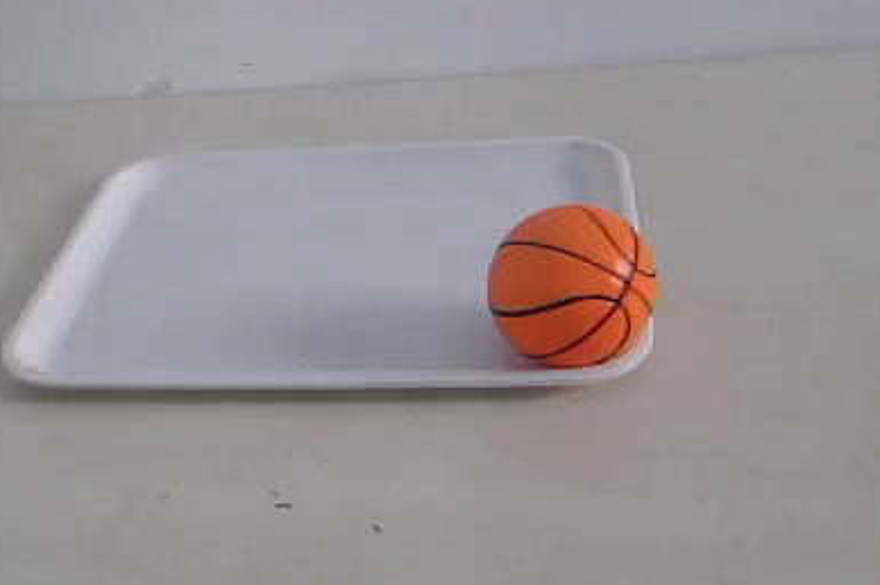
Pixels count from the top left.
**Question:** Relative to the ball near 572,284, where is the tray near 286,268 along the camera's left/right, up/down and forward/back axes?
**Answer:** Left 10.2 centimetres / up 1.8 centimetres / forward 12.1 centimetres.

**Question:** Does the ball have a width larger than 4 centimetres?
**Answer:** Yes.

